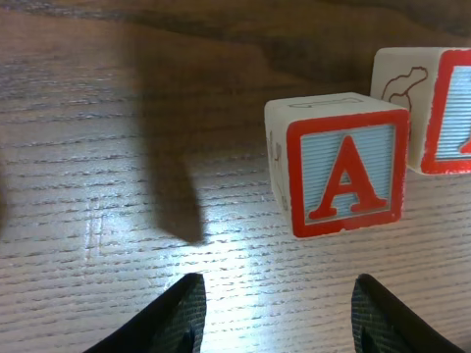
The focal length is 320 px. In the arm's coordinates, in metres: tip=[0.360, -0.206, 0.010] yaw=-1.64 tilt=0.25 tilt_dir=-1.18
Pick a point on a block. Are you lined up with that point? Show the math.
Block: at (466, 89)
Going straight down, the gripper lands at: (260, 252)
Error right in the picture ≈ 0.043 m
Error up in the picture ≈ 0.058 m
Picture right, in the arm's axes = (cos(yaw), sin(yaw)) = (cos(-1.64), sin(-1.64)) = (-0.069, -0.998)
Picture up, in the arm's axes = (-sin(yaw), cos(yaw)) = (0.998, -0.069)
Move = error right × picture right + error up × picture up = 0.043 × (-0.069, -0.998) + 0.058 × (0.998, -0.069) = (0.055, -0.047) m
Target = tip + move = (0.360, -0.206) + (0.055, -0.047) = (0.415, -0.253) m
Distance to move = √(0.055² + (-0.047)²) = 0.072 m
Lined up (within 0.02 m)? 0.072 ≥ 0.02, so no
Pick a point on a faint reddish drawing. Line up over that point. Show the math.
Faint reddish drawing: at (416, 72)
Going straight down, the gripper lands at: (260, 252)
Error right in the picture ≈ 0.034 m
Error up in the picture ≈ 0.062 m
Picture right, in the arm's axes = (cos(yaw), sin(yaw)) = (cos(-1.64), sin(-1.64)) = (-0.069, -0.998)
Picture up, in the arm's axes = (-sin(yaw), cos(yaw)) = (0.998, -0.069)
Move = error right × picture right + error up × picture up = 0.034 × (-0.069, -0.998) + 0.062 × (0.998, -0.069) = (0.060, -0.038) m
Target = tip + move = (0.360, -0.206) + (0.060, -0.038) = (0.420, -0.244) m
Distance to move = √(0.060² + (-0.038)²) = 0.071 m
Lined up already (within 0.02 m)? 0.071 ≥ 0.02, so no
